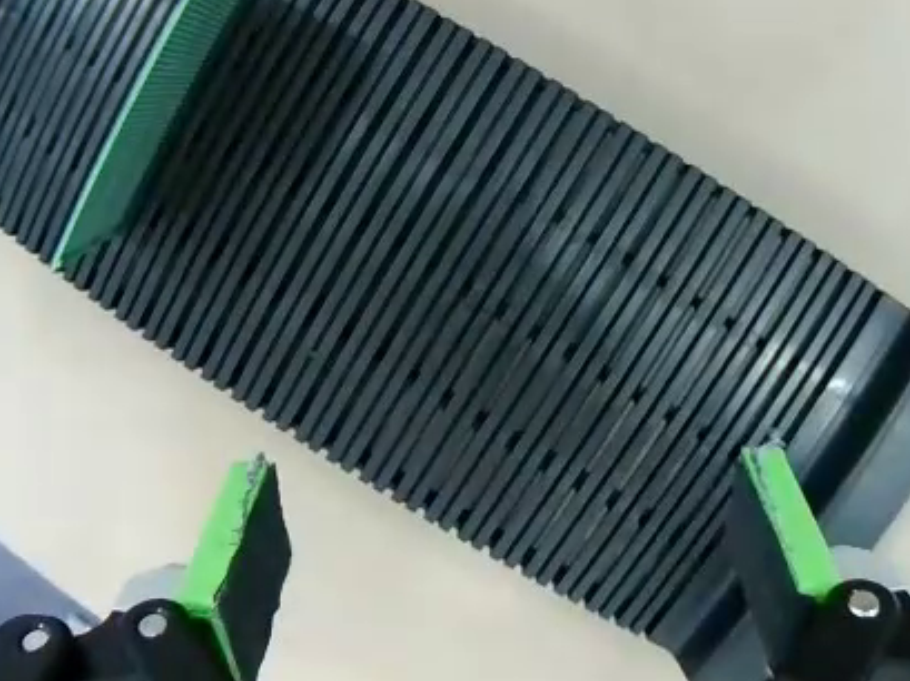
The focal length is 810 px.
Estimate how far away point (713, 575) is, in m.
0.31
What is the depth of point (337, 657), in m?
0.34
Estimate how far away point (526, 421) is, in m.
0.31
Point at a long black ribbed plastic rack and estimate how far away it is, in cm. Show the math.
Pixel: (486, 297)
Edge pixels: (296, 433), (521, 62)
Size in pixels = sqrt((521 - 296)^2 + (433 - 62)^2) = 434 px
Actual size: about 17.6 cm
Distance = focal length * actual size / size in pixels = 810 * 17.6 / 434 = 32.8 cm
